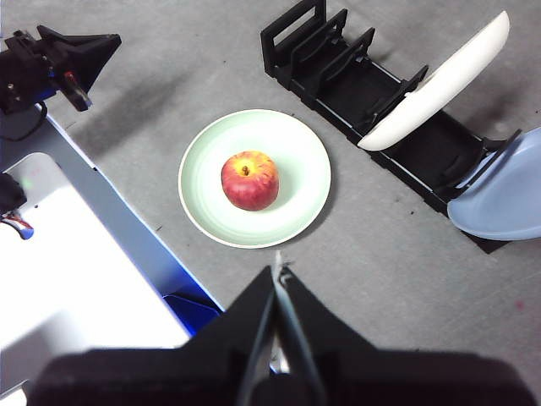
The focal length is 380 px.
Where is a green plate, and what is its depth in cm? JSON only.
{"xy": [269, 131], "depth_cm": 53.7}
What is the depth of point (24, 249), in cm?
49.8
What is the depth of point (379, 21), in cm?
61.2
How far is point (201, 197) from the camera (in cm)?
50.1
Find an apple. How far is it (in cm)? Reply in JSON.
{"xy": [250, 182], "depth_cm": 44.6}
